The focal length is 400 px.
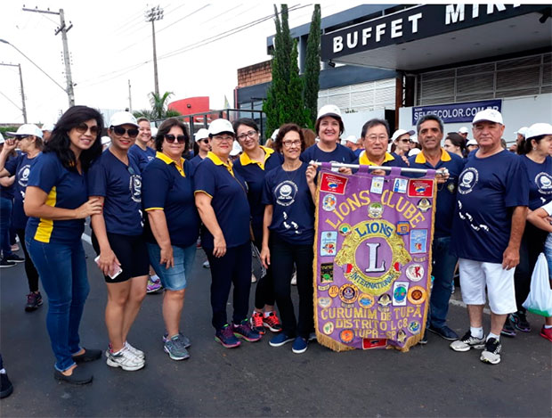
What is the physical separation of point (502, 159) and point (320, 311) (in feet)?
6.35

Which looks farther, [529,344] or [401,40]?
[401,40]

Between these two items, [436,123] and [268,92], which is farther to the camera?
[268,92]

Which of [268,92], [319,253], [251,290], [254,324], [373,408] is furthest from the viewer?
[268,92]

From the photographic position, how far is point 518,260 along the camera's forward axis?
325 cm

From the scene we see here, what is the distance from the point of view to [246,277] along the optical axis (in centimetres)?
370

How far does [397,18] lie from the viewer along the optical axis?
33.6 feet

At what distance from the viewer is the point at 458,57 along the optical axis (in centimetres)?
1252

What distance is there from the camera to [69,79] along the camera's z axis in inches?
810

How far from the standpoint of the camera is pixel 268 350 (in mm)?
3617

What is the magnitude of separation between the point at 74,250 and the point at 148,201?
0.68 meters

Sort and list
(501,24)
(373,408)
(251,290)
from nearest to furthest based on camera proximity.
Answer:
(373,408), (251,290), (501,24)

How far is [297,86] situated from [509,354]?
1342cm

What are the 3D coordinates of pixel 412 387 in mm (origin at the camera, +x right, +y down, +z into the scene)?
(1014, 1321, 2998)

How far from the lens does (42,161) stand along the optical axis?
2.76 m

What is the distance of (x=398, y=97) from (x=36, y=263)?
1392cm

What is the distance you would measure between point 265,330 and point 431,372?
156cm

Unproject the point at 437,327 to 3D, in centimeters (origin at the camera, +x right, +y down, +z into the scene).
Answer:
(154, 113, 385)

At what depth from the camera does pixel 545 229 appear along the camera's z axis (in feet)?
11.9

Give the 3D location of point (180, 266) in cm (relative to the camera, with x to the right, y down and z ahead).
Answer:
(-80, 48, 339)

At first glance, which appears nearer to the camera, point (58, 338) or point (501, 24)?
point (58, 338)

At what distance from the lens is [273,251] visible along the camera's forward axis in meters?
3.57

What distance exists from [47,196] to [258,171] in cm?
182
